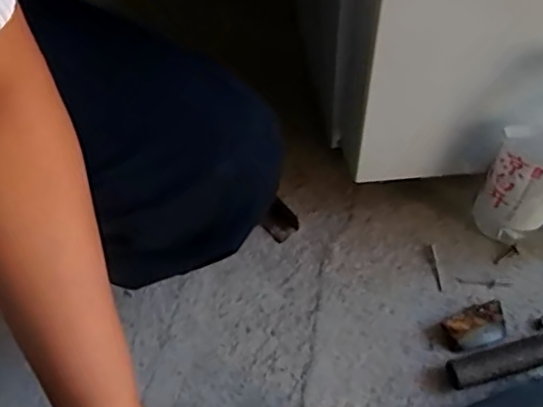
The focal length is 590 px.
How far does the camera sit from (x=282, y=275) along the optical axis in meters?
0.592

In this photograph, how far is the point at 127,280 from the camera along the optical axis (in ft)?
1.355

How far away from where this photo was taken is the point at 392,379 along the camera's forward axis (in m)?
0.533

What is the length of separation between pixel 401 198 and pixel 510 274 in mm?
134

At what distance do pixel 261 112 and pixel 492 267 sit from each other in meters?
0.305

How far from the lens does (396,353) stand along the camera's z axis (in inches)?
21.48

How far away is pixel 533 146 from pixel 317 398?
289 millimetres

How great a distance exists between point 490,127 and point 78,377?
0.390 metres

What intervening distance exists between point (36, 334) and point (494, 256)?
0.440m

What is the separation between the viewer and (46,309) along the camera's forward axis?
32.8 centimetres

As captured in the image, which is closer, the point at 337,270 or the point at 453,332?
the point at 453,332

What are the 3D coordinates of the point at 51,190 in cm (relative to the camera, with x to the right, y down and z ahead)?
(-12.0, -0.7, 32.2)

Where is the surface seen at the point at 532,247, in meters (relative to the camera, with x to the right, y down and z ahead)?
(0.263, 0.045, 0.587)

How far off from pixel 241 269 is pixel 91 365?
274 millimetres

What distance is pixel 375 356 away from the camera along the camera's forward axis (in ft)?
1.787

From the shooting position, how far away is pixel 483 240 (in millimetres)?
598

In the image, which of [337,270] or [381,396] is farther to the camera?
[337,270]

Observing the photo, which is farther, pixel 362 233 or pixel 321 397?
pixel 362 233

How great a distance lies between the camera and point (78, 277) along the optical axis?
13.38 inches

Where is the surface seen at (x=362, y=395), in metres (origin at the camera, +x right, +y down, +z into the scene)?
(0.082, 0.174, 0.529)

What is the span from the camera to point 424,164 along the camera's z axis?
0.570 metres
